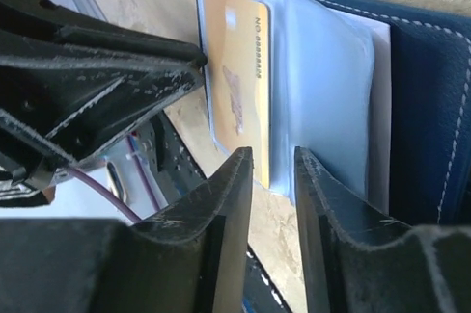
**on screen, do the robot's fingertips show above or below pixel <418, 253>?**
Above

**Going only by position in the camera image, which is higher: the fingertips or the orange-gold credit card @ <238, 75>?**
The orange-gold credit card @ <238, 75>

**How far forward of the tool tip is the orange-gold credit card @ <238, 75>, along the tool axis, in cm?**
3.6 cm

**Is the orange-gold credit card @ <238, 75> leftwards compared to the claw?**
Yes

